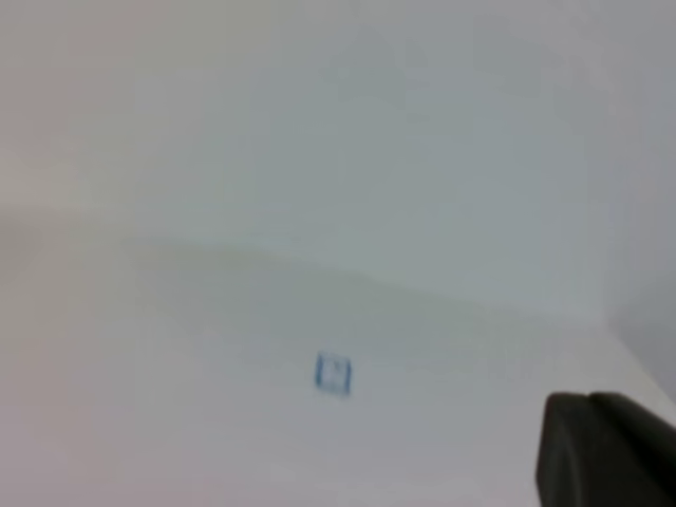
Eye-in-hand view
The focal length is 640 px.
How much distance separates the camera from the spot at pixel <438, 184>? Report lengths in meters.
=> 0.590 m.
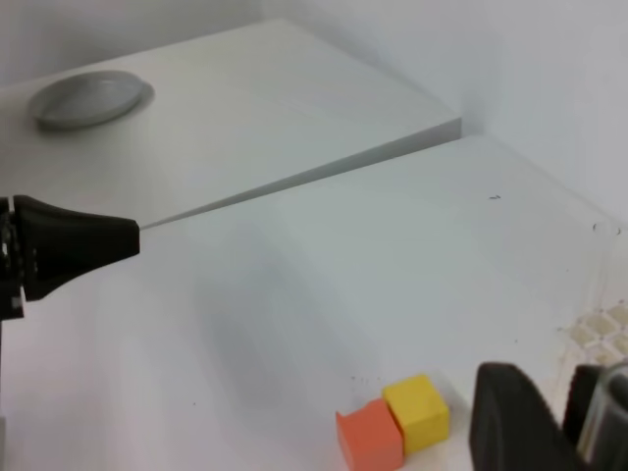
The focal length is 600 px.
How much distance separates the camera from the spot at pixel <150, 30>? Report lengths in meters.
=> 1.261 m.
